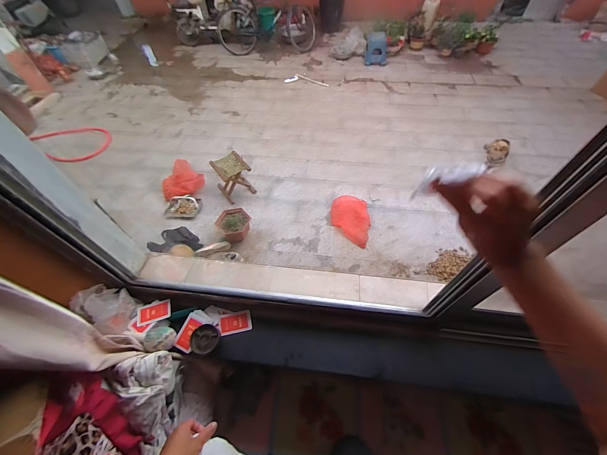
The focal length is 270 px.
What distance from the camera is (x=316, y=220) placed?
216.1 centimetres

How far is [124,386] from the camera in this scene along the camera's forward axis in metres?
0.569

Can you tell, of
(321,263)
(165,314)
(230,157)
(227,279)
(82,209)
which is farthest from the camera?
(230,157)

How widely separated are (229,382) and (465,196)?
79.9cm

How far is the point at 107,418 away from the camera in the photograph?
0.518 meters

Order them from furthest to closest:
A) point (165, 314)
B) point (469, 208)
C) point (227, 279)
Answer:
point (227, 279), point (165, 314), point (469, 208)

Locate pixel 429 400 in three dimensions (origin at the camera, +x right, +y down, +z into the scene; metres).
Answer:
(0.376, 0.515, 0.806)

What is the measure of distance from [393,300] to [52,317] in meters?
0.824

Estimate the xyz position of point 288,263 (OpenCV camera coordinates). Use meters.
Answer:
(-0.105, 0.250, 1.878)

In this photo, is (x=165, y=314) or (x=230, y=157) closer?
(x=165, y=314)

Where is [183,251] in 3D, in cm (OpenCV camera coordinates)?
(-71.3, 14.2, 160.7)

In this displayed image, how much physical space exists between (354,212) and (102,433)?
183.7 cm

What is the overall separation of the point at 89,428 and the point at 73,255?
342mm

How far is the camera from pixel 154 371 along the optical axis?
23.68 inches

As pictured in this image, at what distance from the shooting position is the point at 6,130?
1.546ft

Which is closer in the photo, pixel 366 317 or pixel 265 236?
pixel 366 317

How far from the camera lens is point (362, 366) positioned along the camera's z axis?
72.5 cm

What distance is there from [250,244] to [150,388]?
1359 mm

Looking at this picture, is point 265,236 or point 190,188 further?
point 190,188

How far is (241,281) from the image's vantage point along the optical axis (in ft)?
2.849

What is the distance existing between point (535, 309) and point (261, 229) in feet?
5.756

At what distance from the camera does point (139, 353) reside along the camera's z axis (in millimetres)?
621

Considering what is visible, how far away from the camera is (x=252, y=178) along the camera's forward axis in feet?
7.638
